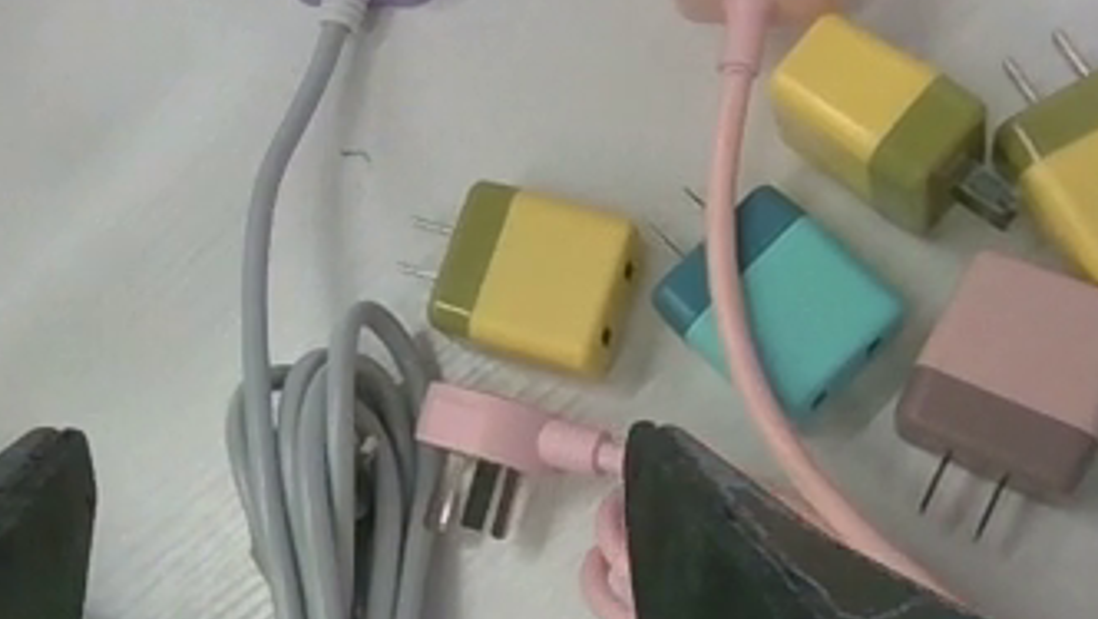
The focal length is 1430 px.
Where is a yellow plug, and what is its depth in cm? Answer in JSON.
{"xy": [534, 286], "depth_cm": 35.7}
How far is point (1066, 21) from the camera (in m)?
0.355
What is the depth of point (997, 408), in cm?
31.4
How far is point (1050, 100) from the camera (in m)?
0.327
